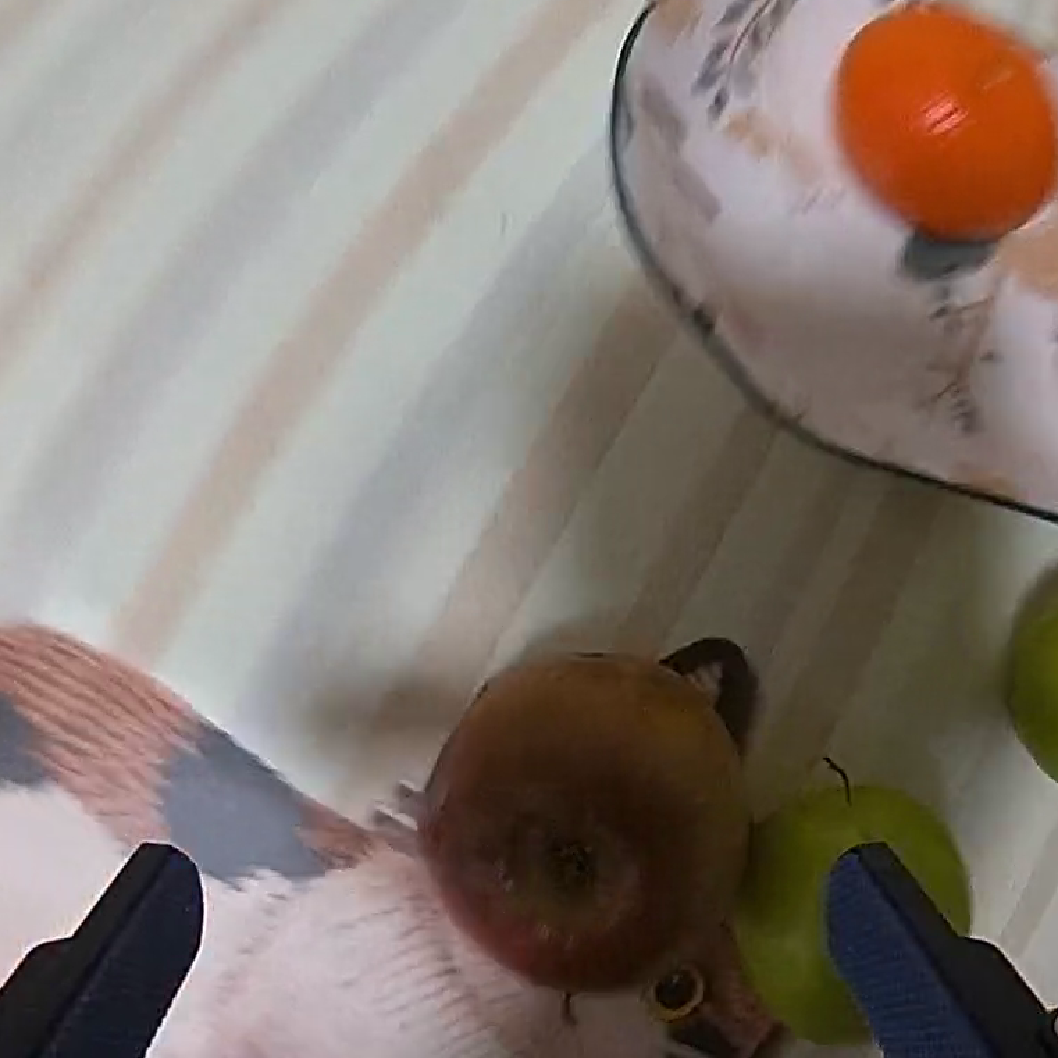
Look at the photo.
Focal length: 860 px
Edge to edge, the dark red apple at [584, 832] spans 5.9 cm.
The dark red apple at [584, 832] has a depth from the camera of 13.5 cm.
